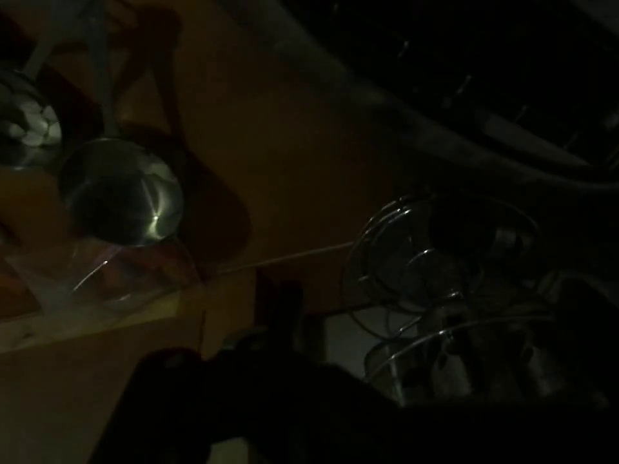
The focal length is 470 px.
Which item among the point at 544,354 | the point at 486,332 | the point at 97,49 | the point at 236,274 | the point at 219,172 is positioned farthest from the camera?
the point at 236,274

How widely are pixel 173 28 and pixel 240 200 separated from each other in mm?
142

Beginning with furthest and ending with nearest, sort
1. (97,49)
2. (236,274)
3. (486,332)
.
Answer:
(236,274)
(97,49)
(486,332)

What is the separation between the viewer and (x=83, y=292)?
1.381 feet

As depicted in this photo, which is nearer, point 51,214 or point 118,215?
point 118,215

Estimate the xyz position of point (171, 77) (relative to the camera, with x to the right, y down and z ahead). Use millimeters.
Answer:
(-96, -108, 339)

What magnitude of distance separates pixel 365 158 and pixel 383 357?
16.0 centimetres

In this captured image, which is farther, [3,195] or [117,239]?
[3,195]

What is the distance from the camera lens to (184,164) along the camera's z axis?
0.370 meters

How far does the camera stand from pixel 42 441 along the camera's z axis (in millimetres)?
370

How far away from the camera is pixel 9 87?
1.073ft

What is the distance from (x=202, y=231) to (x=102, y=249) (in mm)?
81

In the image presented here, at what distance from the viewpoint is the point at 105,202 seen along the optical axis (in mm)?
359

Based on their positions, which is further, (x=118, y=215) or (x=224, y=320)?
(x=224, y=320)

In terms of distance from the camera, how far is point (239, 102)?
0.351 metres

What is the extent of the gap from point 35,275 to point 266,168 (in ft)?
0.679

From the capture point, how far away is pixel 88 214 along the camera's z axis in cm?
35.6

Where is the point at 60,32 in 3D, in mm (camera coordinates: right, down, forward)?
(-147, -119, 294)

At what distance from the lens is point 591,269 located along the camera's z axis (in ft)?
1.496

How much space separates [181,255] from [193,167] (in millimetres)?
84

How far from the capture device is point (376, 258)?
17.47 inches

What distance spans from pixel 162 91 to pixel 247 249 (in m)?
0.157

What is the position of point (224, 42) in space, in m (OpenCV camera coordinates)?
(-0.056, -0.126, 0.321)
